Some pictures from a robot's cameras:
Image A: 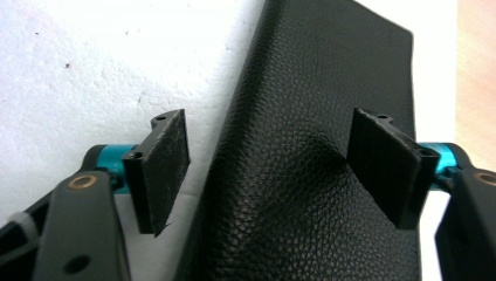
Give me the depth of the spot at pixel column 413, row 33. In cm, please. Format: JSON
{"estimate_cm": 18.6}
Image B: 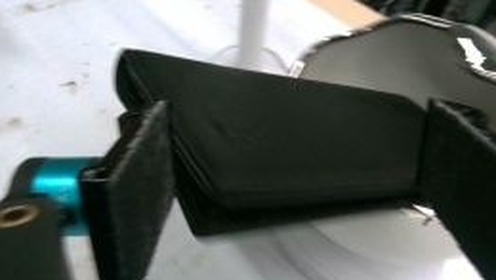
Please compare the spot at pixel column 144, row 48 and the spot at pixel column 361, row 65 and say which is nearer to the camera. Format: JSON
{"estimate": "spot at pixel column 361, row 65"}
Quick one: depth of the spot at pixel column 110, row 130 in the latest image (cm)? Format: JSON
{"estimate_cm": 30.0}
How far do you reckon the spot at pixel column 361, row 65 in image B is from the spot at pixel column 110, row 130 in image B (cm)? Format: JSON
{"estimate_cm": 17.8}
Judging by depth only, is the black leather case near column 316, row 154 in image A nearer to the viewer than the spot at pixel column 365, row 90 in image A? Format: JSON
{"estimate": true}
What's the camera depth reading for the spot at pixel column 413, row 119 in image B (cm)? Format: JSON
{"estimate_cm": 20.5}
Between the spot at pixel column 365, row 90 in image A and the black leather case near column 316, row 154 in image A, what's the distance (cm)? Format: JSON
{"estimate_cm": 5.0}
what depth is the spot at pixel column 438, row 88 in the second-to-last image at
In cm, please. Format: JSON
{"estimate_cm": 17.5}
